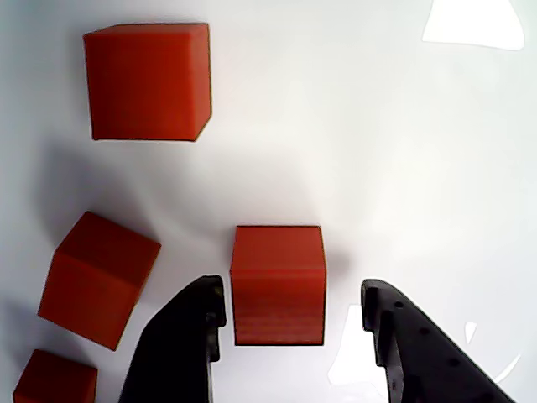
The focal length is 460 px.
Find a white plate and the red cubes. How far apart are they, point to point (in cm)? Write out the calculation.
White plate: pixel (393, 127), depth ~ 9.8 cm
Red cubes: pixel (278, 284), depth ~ 9.1 cm
Gap across the image ~ 4.1 cm
Depth gap = 9.8 - 9.1 = 0.7 cm
Distance = sqrt(gap across the image**2 + depth gap**2) = sqrt(4.1**2 + 0.7**2) = 4.2 cm
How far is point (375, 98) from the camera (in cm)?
9.6
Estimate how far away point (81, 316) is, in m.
0.092
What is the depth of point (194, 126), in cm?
8.1
